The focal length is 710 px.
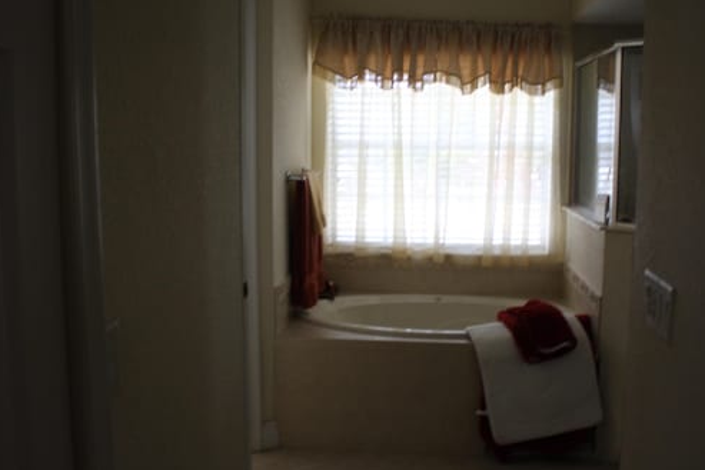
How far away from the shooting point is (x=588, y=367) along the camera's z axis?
10.5 ft

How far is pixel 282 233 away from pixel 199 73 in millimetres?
1894

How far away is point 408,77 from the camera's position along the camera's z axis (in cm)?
412

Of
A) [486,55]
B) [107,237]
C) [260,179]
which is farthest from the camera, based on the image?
[486,55]

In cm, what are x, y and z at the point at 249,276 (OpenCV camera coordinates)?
(-45, 18, 314)

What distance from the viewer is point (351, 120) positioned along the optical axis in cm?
423

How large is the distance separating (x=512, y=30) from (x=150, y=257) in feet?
10.8

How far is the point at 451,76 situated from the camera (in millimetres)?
4111

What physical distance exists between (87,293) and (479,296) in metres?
3.54

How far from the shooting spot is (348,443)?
10.9ft

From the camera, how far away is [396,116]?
4.18m

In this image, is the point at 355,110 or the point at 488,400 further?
the point at 355,110

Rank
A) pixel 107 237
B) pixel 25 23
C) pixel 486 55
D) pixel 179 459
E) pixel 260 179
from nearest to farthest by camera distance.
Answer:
pixel 25 23 < pixel 107 237 < pixel 179 459 < pixel 260 179 < pixel 486 55

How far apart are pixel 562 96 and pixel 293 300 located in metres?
1.99

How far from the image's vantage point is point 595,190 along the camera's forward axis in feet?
12.2

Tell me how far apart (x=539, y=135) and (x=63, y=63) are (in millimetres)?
3581

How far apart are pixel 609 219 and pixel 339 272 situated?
1733mm

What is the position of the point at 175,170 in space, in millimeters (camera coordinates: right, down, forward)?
(-359, -131, 1458)

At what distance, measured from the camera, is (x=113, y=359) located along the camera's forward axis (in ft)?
3.76

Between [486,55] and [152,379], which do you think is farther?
[486,55]

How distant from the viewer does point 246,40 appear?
9.90 feet

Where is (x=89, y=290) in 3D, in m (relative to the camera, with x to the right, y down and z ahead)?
(-0.36, 0.08, 0.98)

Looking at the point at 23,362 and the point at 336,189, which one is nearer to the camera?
the point at 23,362
